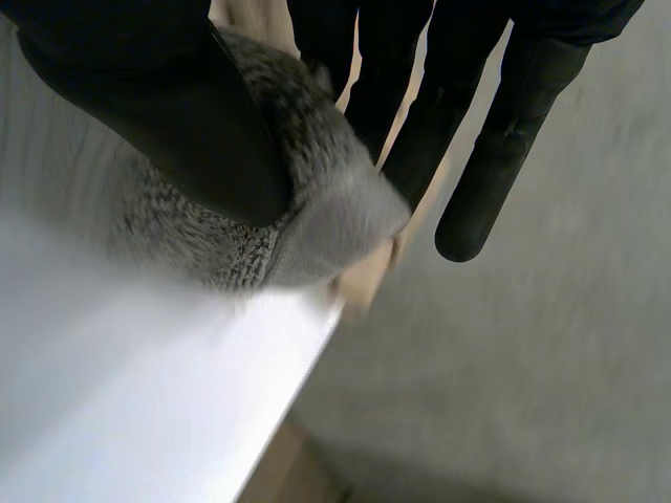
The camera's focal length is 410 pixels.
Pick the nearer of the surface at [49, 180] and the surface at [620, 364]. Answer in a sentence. The surface at [49, 180] is closer.
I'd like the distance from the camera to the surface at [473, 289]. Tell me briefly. Around 77.0 cm.
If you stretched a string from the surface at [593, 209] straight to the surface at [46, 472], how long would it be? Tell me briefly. Approximately 69.8 cm.
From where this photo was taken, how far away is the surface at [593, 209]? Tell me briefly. Somewhere near 61.7 cm.
